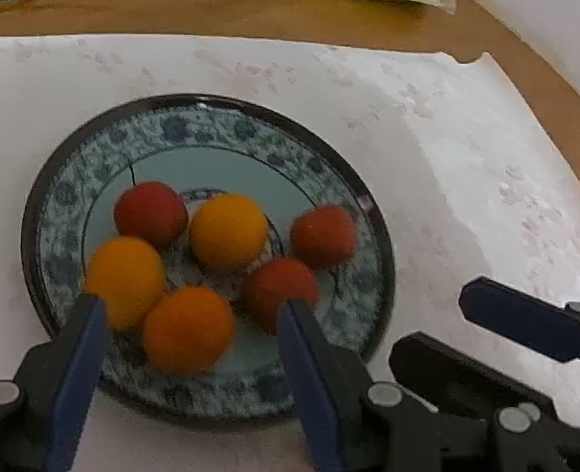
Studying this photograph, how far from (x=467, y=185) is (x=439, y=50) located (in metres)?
0.20

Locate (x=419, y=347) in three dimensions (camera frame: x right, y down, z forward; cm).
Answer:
(4.0, 3.4, 13.1)

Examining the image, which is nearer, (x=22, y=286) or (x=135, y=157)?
(x=22, y=286)

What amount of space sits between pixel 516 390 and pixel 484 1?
2.118 feet

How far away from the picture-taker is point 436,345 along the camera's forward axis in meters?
0.13

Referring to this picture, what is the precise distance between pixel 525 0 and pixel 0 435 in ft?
2.35

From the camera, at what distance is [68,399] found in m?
0.07

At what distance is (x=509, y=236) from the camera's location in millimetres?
300

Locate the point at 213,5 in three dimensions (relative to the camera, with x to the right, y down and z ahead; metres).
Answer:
(-0.058, -0.194, 0.344)

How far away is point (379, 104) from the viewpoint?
1.079ft

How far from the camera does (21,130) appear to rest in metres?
0.21

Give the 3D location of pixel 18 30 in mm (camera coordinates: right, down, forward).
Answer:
(-192, -149, 259)

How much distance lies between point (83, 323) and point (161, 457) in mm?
93

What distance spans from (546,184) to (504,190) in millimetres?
62

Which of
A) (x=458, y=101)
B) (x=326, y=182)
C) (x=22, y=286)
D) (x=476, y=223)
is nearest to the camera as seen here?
(x=22, y=286)

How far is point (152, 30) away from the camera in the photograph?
30.2 cm

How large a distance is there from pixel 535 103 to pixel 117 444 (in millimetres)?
517

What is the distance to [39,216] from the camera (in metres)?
0.17

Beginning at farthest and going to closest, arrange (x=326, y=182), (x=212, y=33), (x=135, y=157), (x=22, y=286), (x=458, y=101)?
(x=458, y=101), (x=212, y=33), (x=326, y=182), (x=135, y=157), (x=22, y=286)

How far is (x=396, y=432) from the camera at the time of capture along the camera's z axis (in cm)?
7.4

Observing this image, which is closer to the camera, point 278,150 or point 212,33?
point 278,150

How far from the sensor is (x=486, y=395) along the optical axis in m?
0.12

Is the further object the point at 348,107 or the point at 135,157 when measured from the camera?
the point at 348,107
